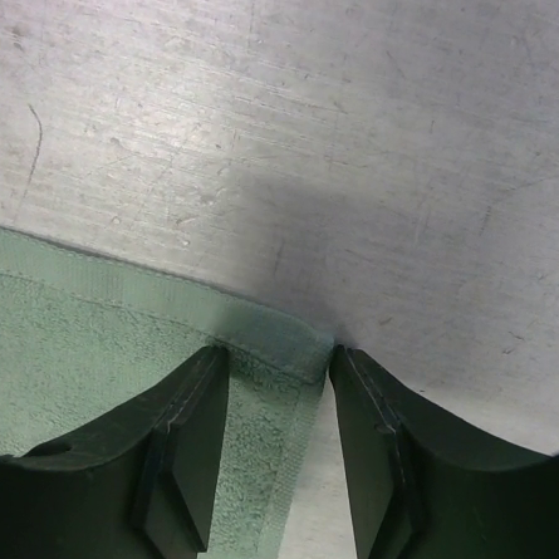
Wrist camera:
* **the green towel at pixel (18, 336) left/right of gripper:** left
* **fingers to the green towel at pixel (18, 336) forward along the gripper's pointing direction (cm):** 1.0
